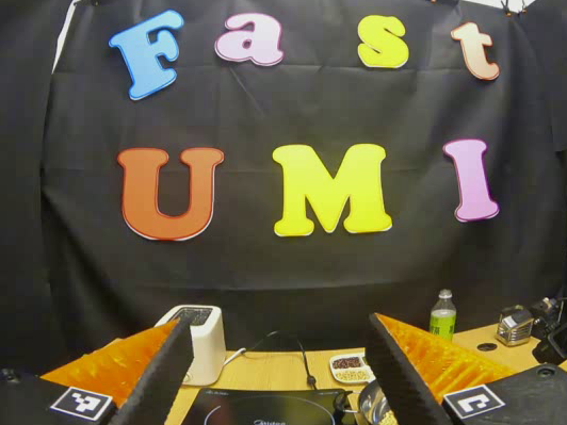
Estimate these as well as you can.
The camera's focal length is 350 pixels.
Q1. does the camera sit more than 0.35 metres from the spot at [259, 356]
A1. Yep

Q2. What is the direct line distance between the spot at [295, 316] and the spot at [367, 88]? Tell me briefly.
A2. Roughly 0.791 metres.

Q3. I'm wondering how far the spot at [140, 177] is from the spot at [99, 154]. Tell me briefly.
A3. They're about 0.157 metres apart.

Q4. How far is the spot at [259, 356] away from the spot at [559, 239]? Tell me briefly.
A4. They're about 0.999 metres apart.

Q5. is the spot at [559, 239] further away than 2 metres from cam
A5. Nope

